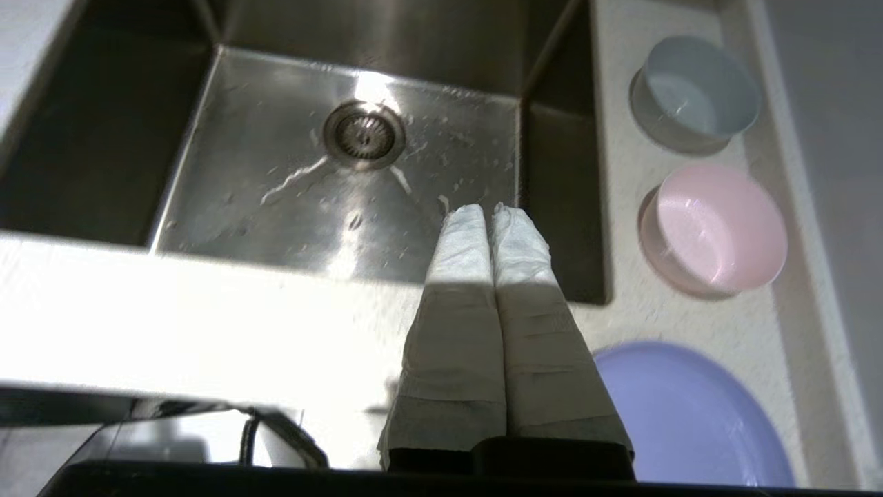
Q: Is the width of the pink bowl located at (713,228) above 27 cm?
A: No
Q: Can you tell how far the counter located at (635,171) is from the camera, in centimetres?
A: 44.2 cm
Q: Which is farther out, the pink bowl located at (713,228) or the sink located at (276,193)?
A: The sink
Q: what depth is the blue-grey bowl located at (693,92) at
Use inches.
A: 19.2 in
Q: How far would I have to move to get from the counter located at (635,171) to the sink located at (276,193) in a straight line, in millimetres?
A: 455 mm
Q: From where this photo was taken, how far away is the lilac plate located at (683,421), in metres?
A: 0.356 m
